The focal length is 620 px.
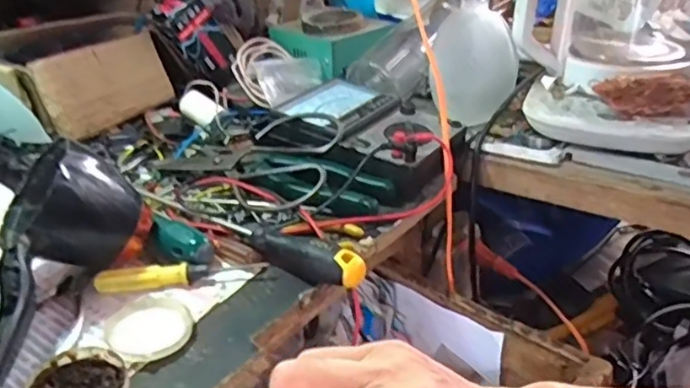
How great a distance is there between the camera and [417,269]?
2.031 feet

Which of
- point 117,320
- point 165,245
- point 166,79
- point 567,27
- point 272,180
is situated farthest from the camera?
point 166,79

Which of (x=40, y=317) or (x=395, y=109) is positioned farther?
(x=395, y=109)

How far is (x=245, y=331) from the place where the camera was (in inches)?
16.24

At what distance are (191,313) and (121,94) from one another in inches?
12.93

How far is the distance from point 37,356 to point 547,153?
447 millimetres

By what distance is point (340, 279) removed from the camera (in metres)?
0.431

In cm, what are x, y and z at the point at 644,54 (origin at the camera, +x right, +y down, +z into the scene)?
(30.1, -14.0, 61.9)

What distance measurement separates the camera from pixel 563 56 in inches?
24.17

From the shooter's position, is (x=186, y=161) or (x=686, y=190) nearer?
(x=686, y=190)

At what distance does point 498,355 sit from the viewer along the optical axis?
52.9 centimetres

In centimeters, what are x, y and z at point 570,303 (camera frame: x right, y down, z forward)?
(31.6, 15.3, 86.3)

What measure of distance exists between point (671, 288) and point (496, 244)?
0.797 feet

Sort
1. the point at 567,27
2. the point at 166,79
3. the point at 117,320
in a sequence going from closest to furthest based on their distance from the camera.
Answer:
the point at 117,320 < the point at 567,27 < the point at 166,79

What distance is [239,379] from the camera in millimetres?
384

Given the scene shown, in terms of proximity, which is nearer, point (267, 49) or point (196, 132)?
point (196, 132)

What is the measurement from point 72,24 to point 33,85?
0.413 ft

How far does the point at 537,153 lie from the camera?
0.574 meters

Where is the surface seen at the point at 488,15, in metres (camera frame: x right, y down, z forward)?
(0.142, -0.176, 0.607)

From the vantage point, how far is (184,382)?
14.94 inches

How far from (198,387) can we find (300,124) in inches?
11.06

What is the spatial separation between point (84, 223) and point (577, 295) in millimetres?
692

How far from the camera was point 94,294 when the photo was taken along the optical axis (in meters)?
0.451
